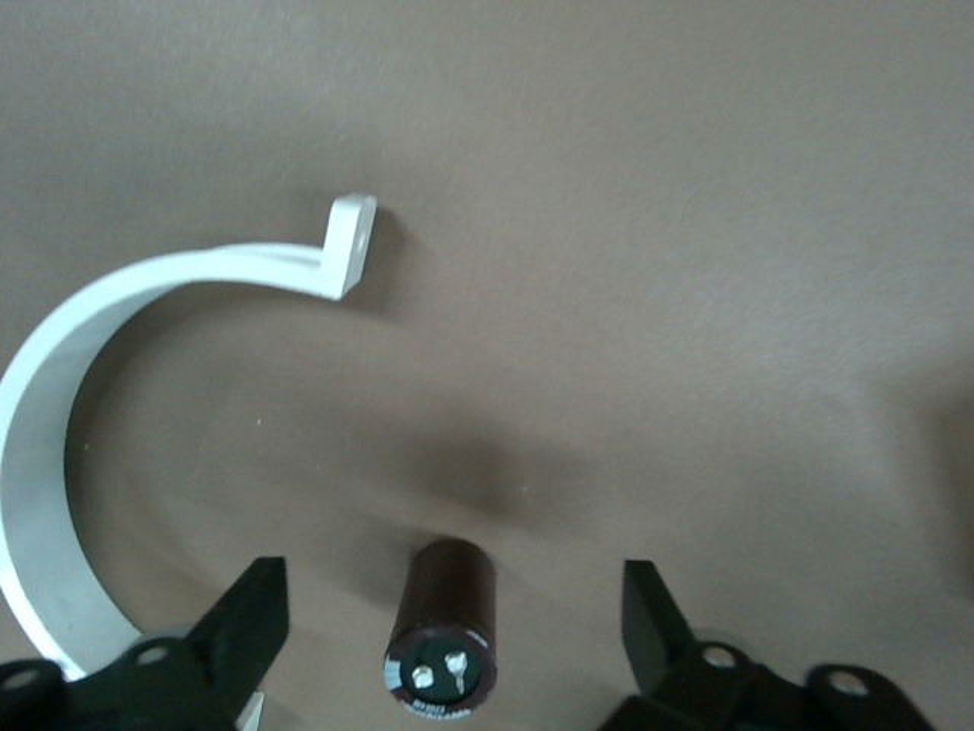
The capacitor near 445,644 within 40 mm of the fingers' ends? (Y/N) Y.
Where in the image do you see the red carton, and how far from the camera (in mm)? Can't see any red carton.
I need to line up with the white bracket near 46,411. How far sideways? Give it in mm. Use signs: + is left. 120
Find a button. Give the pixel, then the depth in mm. Not found.
